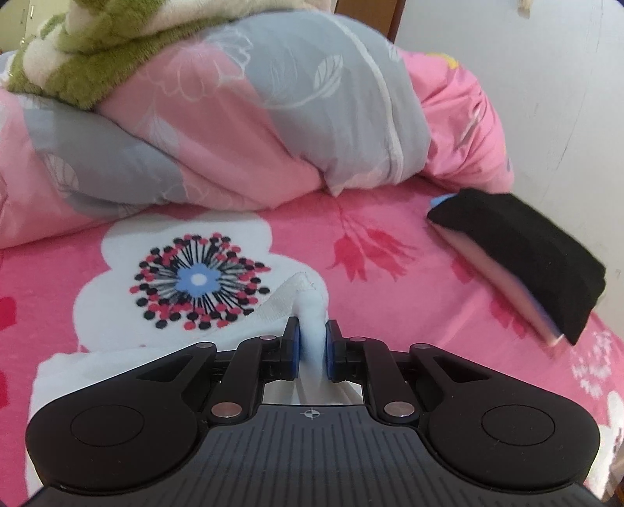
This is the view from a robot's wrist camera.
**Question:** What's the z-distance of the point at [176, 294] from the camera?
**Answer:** The camera is 0.246m from the point at [176, 294].

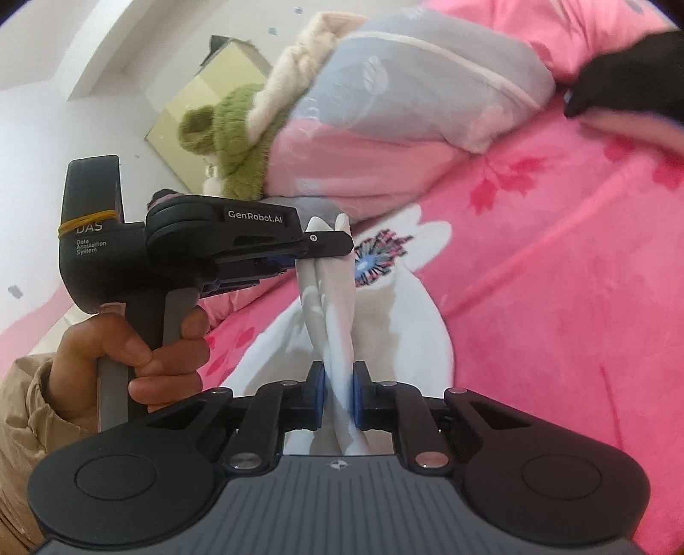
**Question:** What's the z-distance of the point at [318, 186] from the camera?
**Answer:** The camera is 0.439m from the point at [318, 186].

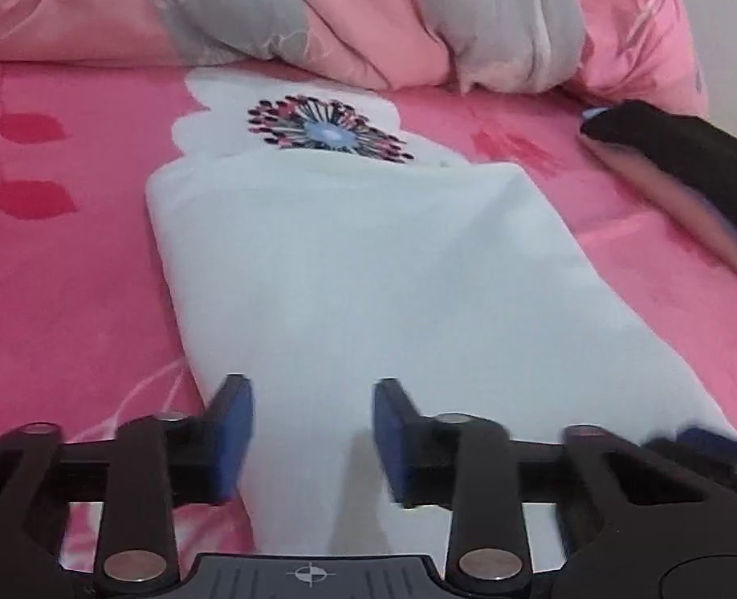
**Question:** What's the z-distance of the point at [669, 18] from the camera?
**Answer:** The camera is 0.705m from the point at [669, 18].

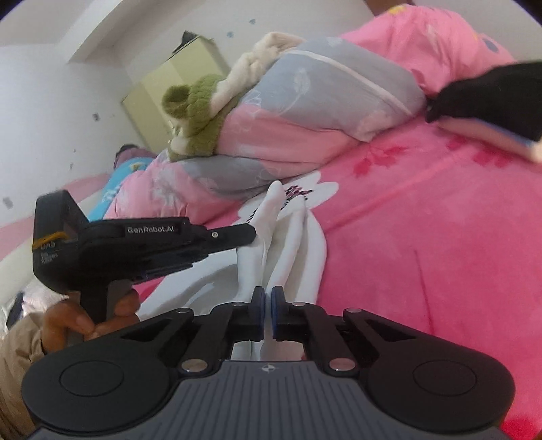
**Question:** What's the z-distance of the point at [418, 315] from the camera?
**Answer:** The camera is 0.132m from the point at [418, 315].

